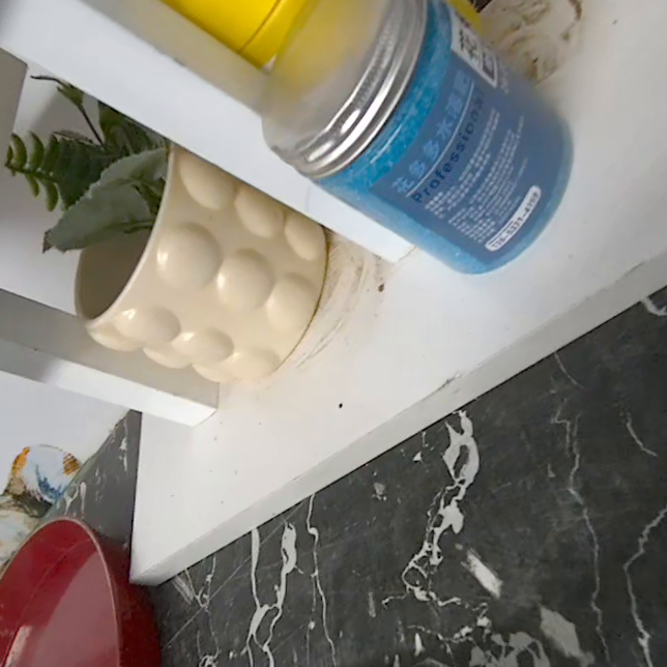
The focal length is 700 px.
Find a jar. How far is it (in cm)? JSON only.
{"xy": [399, 107], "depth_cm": 19.3}
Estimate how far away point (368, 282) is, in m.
0.31
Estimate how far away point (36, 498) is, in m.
0.61
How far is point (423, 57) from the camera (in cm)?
19.2
